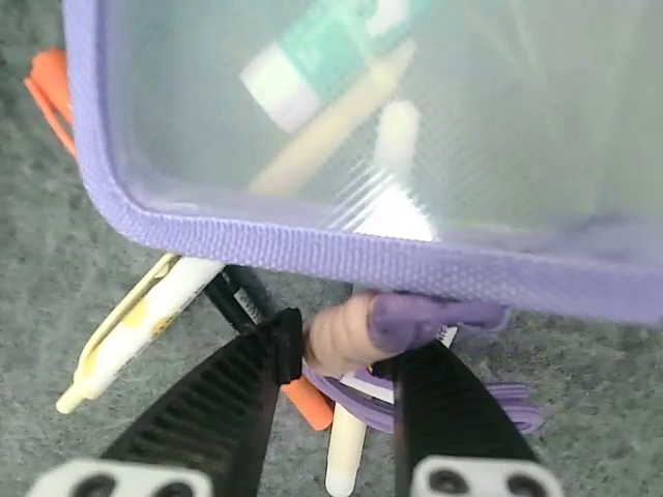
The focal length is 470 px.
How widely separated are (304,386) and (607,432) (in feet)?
0.37

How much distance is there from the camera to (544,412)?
6.53 inches

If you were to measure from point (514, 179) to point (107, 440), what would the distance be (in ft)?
0.54

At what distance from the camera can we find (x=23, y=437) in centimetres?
16.8

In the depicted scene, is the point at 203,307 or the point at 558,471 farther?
the point at 558,471

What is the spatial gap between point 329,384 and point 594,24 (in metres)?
0.13

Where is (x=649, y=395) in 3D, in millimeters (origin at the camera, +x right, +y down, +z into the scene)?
(107, 51, 164)

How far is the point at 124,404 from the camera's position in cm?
16.3

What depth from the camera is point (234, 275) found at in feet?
0.48

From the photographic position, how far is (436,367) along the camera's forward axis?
0.11 meters

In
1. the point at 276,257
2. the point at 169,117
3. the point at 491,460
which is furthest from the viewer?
the point at 169,117

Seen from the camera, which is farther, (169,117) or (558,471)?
(558,471)

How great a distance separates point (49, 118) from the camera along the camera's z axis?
12.1 cm

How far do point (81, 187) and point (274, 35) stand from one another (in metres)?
0.07

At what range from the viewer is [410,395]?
0.320 feet

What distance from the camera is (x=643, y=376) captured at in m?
0.16

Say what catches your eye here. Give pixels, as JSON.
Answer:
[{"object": "pouch", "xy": [363, 254]}]

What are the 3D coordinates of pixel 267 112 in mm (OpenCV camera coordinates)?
(-21, -38, 130)
